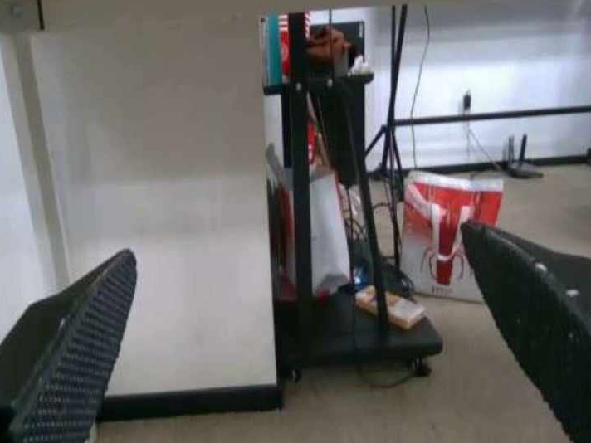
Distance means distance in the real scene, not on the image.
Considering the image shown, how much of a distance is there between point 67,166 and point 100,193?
8.1 cm

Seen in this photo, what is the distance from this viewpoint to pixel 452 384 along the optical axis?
104.7 cm

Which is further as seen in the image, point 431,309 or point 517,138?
point 517,138

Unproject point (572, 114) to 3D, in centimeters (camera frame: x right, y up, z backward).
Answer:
(199.0, 57.8, -306.3)

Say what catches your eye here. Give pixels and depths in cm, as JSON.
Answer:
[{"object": "black cart", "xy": [345, 327], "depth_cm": 112.2}]

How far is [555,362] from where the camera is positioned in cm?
8.6

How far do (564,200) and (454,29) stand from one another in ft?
3.77

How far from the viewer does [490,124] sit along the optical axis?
306.1 cm

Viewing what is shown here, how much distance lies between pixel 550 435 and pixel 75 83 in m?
1.13

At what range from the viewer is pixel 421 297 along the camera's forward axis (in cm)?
143.5

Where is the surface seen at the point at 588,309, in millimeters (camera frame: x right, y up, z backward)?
(54, -12, -79)

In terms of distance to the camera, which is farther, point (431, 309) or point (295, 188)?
point (431, 309)

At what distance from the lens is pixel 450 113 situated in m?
3.07

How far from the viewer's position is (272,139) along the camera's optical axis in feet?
4.11

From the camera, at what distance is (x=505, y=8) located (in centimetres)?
289.7

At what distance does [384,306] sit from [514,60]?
8.364 ft

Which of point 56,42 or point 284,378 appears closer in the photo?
point 56,42

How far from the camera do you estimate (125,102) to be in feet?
2.65
